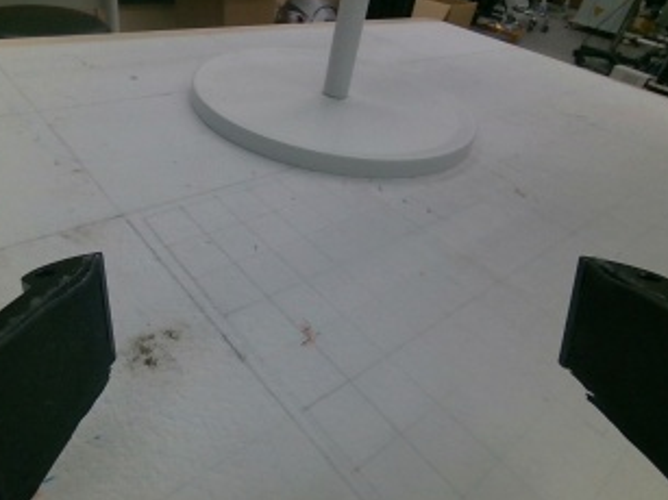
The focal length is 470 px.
| pixel (140, 457)-to-pixel (549, 301) depth gap | 9.6 cm |
| pixel (632, 175)-to-pixel (521, 94) depth gap | 12.0 cm |
| pixel (471, 470)-to-pixel (501, 379) depth gap | 3.2 cm |
| Distance (pixel (632, 175), pixel (501, 379)) | 26.2 cm |
| true distance pixel (140, 457) to pixel (212, 342) | 4.6 cm |
| pixel (212, 342) camera distance | 16.4 cm |
